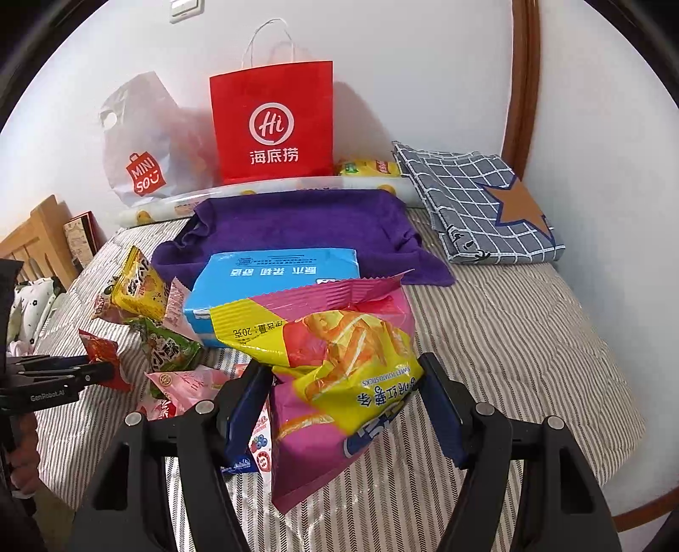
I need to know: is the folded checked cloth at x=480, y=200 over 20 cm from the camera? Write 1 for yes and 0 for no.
1
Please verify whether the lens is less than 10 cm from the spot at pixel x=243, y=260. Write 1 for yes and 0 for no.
0
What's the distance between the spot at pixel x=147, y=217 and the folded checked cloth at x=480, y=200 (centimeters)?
66.1 cm.
